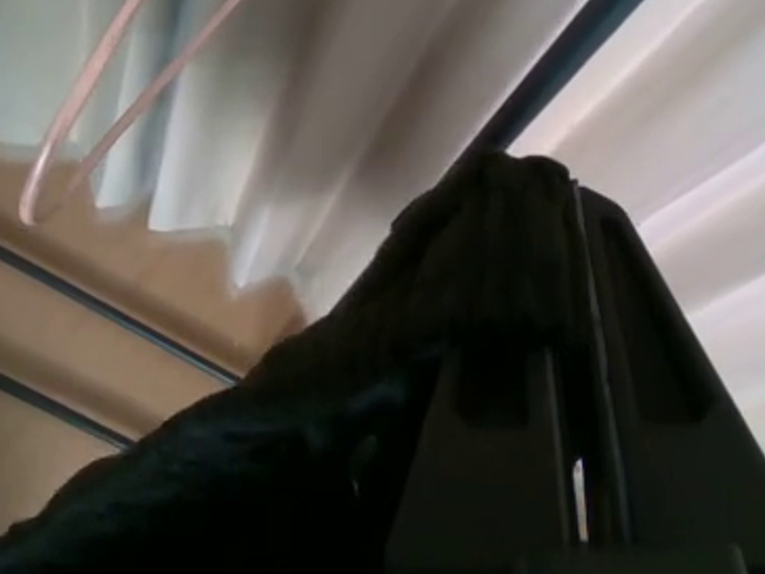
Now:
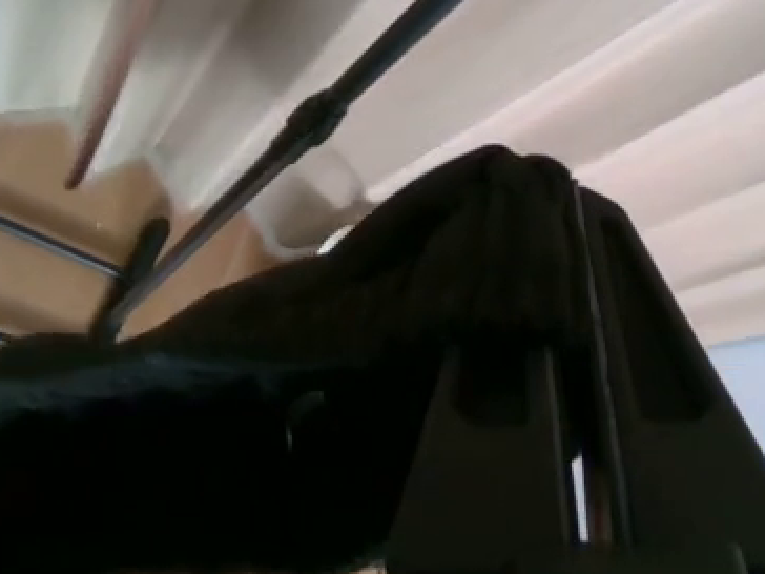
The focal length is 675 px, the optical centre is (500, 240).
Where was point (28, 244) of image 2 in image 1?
[172, 356]
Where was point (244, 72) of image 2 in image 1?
[377, 194]
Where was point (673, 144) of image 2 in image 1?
out of view
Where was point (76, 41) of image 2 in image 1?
[233, 166]
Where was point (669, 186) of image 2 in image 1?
out of view
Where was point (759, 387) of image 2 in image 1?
out of view
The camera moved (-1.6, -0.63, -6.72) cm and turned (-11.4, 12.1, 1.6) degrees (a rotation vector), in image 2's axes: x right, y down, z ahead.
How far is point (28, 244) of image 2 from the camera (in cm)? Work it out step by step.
Match in image 1: (172, 356)
Lens distortion: too large to triangulate
Depth by eye ~ 106.9 cm
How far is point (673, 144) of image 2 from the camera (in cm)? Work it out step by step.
Match in image 1: out of view, so can't triangulate
Depth by eye ~ 81.8 cm
